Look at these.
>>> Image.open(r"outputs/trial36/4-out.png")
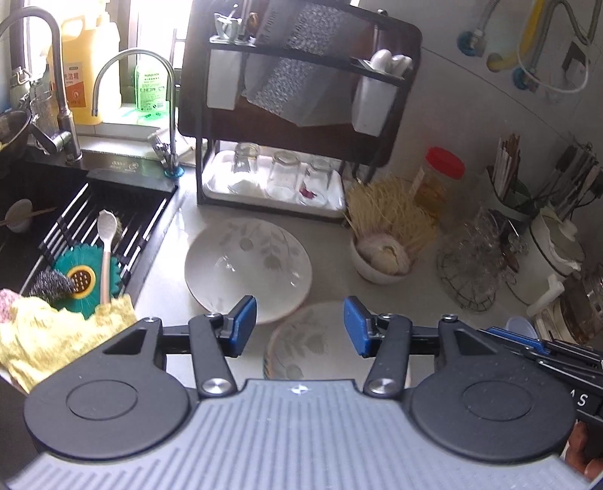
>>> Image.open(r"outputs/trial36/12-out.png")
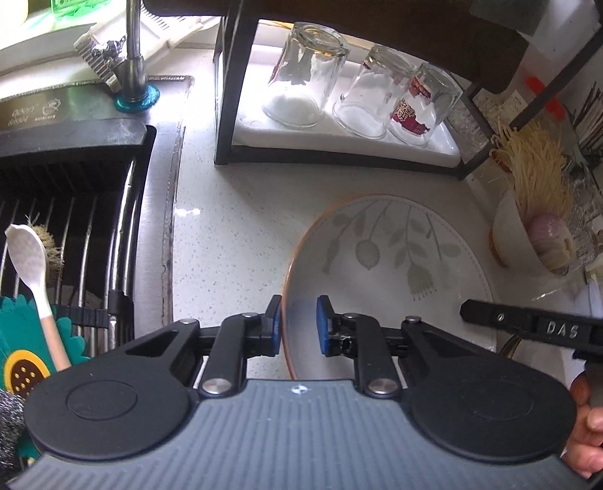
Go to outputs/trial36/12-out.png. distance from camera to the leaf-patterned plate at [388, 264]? The leaf-patterned plate at [388, 264] sits about 210 mm away.
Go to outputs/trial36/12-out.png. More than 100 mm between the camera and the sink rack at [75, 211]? yes
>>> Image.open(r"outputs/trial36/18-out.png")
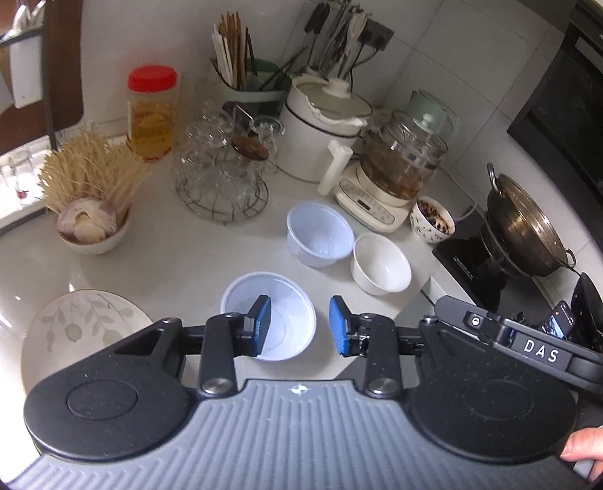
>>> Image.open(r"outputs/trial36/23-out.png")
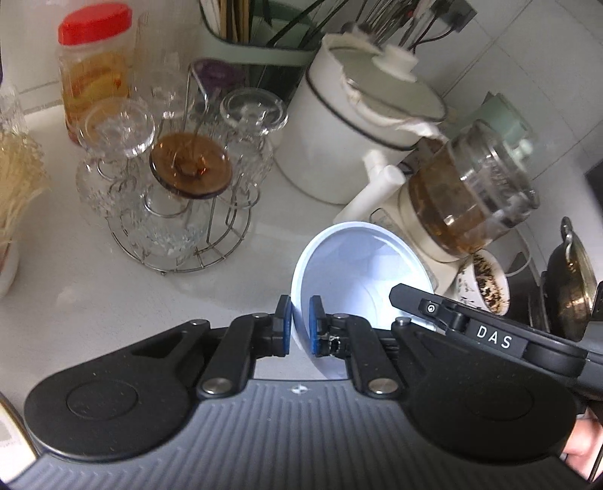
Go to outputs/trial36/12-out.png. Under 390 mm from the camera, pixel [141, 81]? yes
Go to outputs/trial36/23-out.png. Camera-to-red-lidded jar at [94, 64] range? Maybe 201 mm.
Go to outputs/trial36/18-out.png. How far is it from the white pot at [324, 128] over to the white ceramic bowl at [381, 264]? About 273 mm, straight-line.
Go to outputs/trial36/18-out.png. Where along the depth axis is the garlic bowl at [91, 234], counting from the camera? The garlic bowl at [91, 234] sits about 266 mm away.
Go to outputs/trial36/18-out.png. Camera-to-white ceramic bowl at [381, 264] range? The white ceramic bowl at [381, 264] sits about 511 mm away.
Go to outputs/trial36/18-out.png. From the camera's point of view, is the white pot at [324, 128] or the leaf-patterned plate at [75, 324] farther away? Looks like the white pot.
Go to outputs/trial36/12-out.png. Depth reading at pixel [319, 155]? Maybe 229 mm.
